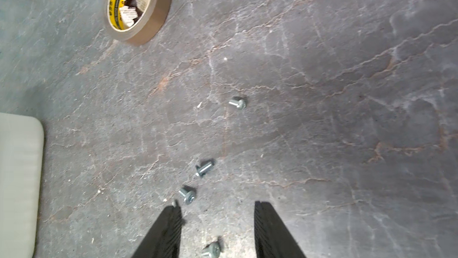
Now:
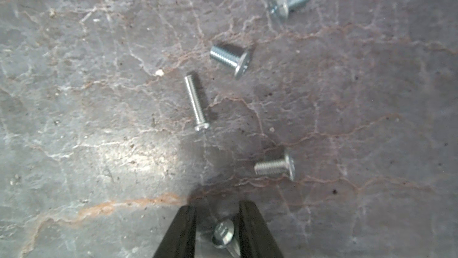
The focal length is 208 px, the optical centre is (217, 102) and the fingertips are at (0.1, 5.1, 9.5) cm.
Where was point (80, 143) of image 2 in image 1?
[139, 234]
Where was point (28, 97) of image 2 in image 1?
[124, 211]
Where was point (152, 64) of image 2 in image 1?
[162, 196]
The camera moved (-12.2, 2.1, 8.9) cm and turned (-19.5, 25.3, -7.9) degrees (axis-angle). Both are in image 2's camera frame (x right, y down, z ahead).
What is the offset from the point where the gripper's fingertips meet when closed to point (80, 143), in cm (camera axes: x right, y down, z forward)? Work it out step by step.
Match in image 1: (139, 234)
Lens distortion: small
Corrected for the turn = (139, 234) rotated by (19.5, -25.3, 7.9) degrees = (11, 155)
Parallax in x = 11 - 80 = -69 px
Pixels from centre = 11 - 217 = -206 px
Depth = (focal length * move right - pixels from centre * move ahead) / parallax = (208 * (-12.2) - (-206) * 8.9) / (-69) = (-2537.6 - (-1833.4)) / (-69) = -704.2 / (-69) = 10.2 cm
Right of the camera = (x - centre x) * depth / focal length = (80 - 217) * 10.2 / 208 = -6.7 cm
Down from the camera = (y - centre y) * depth / focal length = (143 - 102) * 10.2 / 208 = 2.0 cm
Offset = (right, down, depth) - fingertips = (-6.7, 2.0, 10.2) - (0.1, 5.1, 9.5) = (-6.8, -3.1, 0.7) cm
Between the fingers? no
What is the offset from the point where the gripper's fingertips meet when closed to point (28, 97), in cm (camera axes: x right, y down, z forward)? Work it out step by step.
Match in image 1: (124, 211)
Lens distortion: small
Corrected for the turn = (124, 211) rotated by (19.5, -25.3, 7.9) degrees = (-16, 131)
Parallax in x = -16 - 28 = -44 px
Pixels from centre = -16 - 217 = -233 px
Depth = (focal length * move right - pixels from centre * move ahead) / parallax = (208 * (-12.2) - (-233) * 8.9) / (-44) = (-2537.6 - (-2073.7)) / (-44) = -463.9 / (-44) = 10.5 cm
Right of the camera = (x - centre x) * depth / focal length = (28 - 217) * 10.5 / 208 = -9.5 cm
Down from the camera = (y - centre y) * depth / focal length = (97 - 102) * 10.5 / 208 = -0.3 cm
Offset = (right, down, depth) - fingertips = (-9.5, -0.3, 10.5) - (0.1, 5.1, 9.5) = (-9.6, -5.4, 1.0) cm
Between the fingers? no
